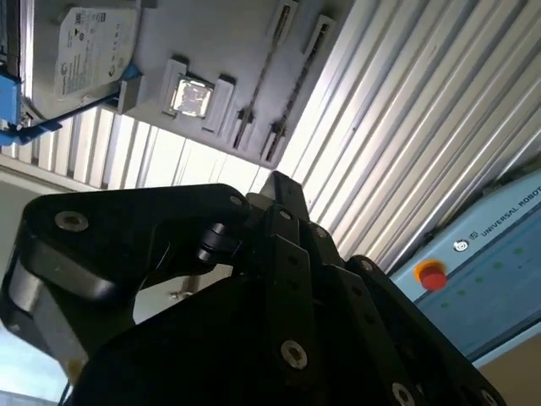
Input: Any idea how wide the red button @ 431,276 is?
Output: 3.4 centimeters
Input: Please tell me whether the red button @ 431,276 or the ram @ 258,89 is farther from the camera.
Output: the red button
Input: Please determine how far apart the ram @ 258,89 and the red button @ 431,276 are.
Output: 28.6 centimeters
